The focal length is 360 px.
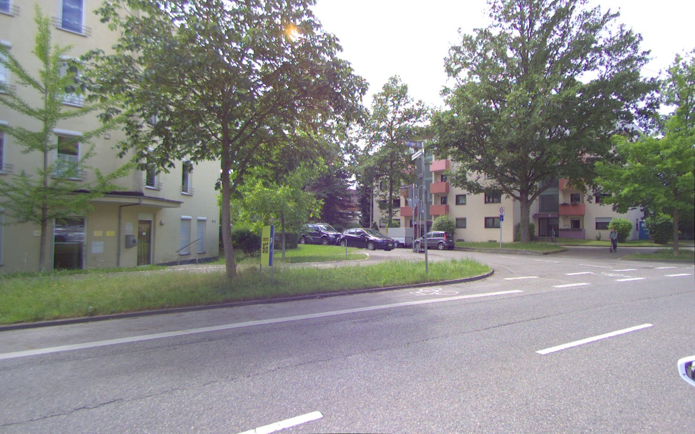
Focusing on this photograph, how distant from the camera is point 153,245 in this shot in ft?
58.2

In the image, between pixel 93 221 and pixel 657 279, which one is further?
pixel 93 221

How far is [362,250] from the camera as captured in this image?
18785 millimetres

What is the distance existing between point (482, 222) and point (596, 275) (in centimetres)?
2973

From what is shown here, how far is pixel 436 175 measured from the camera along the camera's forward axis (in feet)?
151

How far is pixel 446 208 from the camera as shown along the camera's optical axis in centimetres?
4423

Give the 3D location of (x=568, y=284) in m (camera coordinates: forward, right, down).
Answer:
(9.91, 6.07, 1.74)

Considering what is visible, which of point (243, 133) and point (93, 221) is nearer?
point (243, 133)

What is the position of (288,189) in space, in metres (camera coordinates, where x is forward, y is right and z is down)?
(14.50, -2.51, -1.19)

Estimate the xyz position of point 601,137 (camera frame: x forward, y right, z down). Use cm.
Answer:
(2539, 1790, -560)

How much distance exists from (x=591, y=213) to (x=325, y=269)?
38.5 meters

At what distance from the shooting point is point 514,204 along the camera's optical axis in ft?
128

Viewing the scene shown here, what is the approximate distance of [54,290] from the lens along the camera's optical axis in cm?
692

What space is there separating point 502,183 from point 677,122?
43.5 ft

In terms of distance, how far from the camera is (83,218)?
14.8 meters

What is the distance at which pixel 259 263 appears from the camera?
10162 mm

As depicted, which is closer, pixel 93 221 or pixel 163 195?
pixel 93 221

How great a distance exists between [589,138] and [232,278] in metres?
25.7

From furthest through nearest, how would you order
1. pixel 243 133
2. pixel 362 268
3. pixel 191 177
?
1. pixel 191 177
2. pixel 362 268
3. pixel 243 133

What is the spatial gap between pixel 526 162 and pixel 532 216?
1490 cm

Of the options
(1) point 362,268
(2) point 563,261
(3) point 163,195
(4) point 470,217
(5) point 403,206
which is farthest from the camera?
(5) point 403,206

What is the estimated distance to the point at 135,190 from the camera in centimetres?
1478

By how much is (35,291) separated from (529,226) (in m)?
39.4
